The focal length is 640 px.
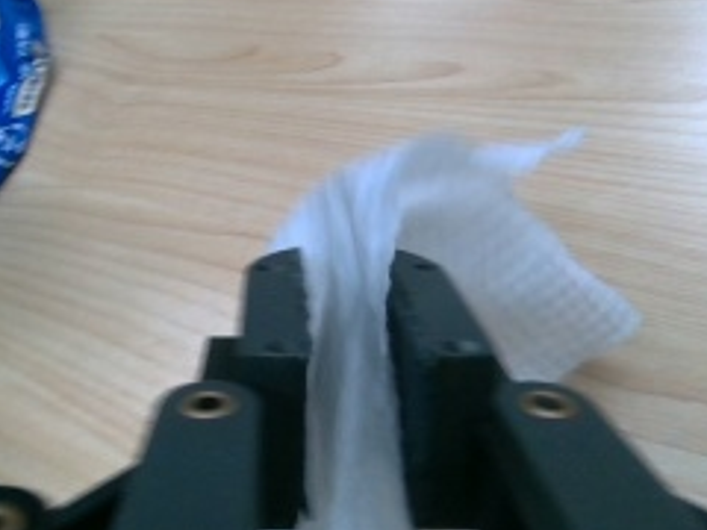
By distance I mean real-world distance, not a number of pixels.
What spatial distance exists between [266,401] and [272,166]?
16.5cm

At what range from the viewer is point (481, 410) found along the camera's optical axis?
0.255 feet

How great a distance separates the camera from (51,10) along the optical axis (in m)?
0.35

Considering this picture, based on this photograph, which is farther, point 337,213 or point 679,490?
point 679,490

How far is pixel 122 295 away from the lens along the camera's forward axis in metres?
0.20

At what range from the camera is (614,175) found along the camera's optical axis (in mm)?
201

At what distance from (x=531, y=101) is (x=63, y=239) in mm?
175

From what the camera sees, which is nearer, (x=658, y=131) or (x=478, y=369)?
(x=478, y=369)

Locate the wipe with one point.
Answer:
(431, 245)

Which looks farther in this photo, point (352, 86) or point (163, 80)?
point (163, 80)

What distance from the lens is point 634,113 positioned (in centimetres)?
21.5

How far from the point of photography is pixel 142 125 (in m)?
0.26

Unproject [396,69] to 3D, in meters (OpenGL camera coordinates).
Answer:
(0.016, 0.077, -0.254)

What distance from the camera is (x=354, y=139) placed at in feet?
0.76

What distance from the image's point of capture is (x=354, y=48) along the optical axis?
0.881ft

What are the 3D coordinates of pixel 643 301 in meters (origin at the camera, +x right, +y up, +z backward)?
(0.074, -0.009, -0.172)

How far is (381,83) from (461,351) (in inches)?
7.48

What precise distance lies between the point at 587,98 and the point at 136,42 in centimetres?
21.2
